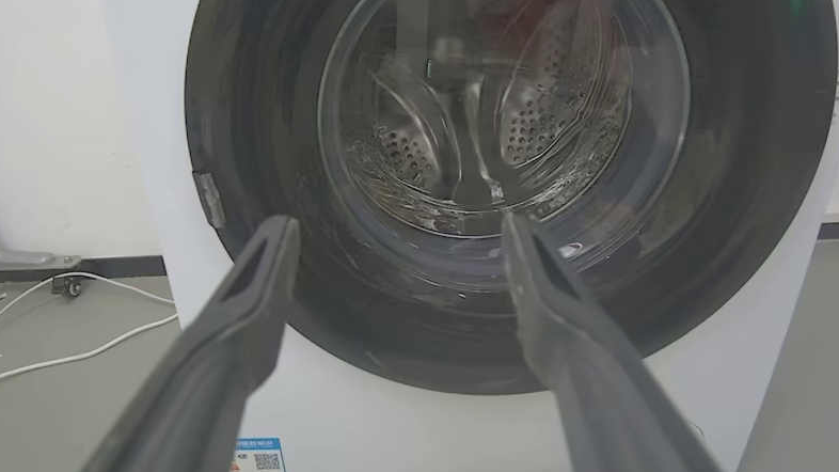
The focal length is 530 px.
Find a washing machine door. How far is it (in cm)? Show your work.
Pixel: (756, 85)
Opposite edges: (186, 111), (832, 111)
Size in pixels = 832 − 186 = 646 px
Real size ≈ 48.7 cm
Distance from the camera = focal length × real size / size in pixels = 530 × 48.7 / 646 = 40.0 cm
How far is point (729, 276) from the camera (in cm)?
45.0
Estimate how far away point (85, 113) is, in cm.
101.9
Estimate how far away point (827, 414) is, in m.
0.749
